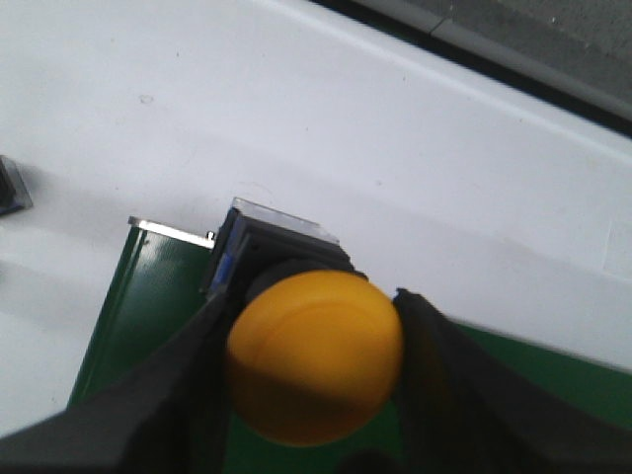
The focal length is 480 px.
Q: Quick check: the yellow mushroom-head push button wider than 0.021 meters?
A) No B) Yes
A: B
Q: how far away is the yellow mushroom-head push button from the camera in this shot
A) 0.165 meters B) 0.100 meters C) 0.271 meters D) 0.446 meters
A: B
